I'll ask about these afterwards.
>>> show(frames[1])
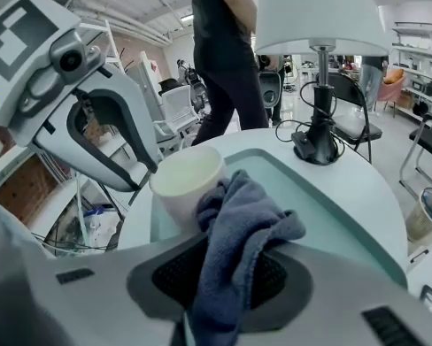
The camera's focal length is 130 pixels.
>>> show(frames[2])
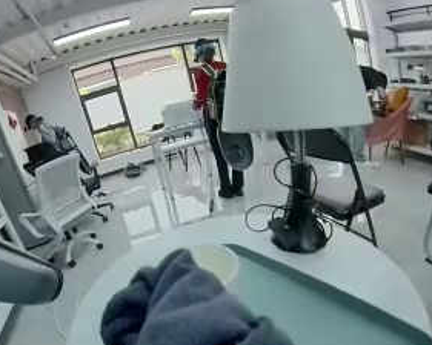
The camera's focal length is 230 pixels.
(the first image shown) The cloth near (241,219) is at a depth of 85mm.
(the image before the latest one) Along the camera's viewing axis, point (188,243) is 85mm out.
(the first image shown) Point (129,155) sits 1896mm from the camera.
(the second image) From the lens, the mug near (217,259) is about 223mm away.
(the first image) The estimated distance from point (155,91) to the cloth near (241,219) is 2413mm.
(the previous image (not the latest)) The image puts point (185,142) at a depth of 1959mm.
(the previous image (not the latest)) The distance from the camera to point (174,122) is 1561mm.
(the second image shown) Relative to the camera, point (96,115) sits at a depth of 4279mm.
